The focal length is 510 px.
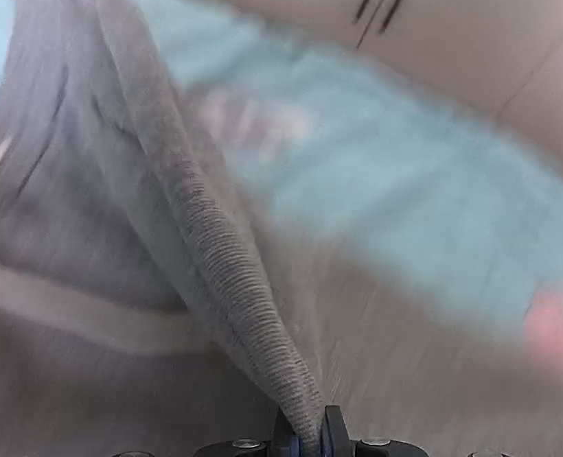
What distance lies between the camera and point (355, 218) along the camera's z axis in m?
0.402

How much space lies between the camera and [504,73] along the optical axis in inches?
52.82

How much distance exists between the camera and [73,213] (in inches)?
11.04

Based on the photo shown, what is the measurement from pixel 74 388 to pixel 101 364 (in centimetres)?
1.9

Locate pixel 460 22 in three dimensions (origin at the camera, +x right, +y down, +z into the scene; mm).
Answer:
(484, -585, 1292)

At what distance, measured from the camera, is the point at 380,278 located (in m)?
0.364

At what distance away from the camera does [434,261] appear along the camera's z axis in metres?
0.394

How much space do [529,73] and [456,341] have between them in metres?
1.263

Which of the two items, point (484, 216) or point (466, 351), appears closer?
point (466, 351)

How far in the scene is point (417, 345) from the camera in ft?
1.035

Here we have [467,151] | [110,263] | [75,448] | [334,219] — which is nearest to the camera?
[75,448]

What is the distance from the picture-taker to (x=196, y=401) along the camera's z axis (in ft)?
0.835

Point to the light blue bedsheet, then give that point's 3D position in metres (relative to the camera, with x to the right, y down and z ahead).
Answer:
(441, 171), at (0.150, -0.056, 0.471)

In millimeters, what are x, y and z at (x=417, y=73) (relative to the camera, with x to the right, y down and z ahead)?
(395, -469, 1442)

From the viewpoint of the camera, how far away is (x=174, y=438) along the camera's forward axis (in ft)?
0.793

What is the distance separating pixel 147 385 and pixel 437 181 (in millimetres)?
324

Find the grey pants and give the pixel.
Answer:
[227,253]

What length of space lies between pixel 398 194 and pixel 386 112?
114 millimetres

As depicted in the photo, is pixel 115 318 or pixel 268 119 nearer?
pixel 115 318
